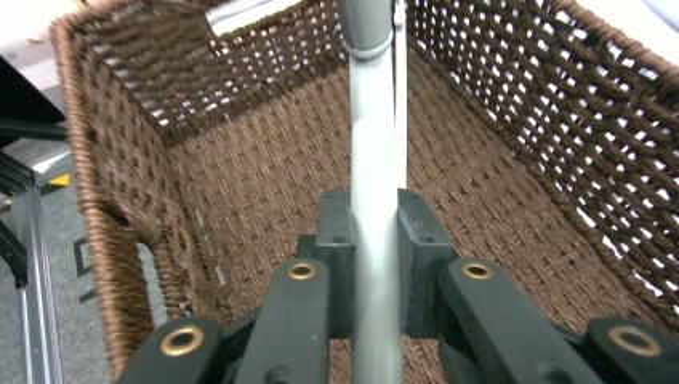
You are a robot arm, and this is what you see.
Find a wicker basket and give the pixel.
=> (120,231)
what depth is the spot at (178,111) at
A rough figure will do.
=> 12 inches
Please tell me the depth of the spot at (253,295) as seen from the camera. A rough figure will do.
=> 9 inches
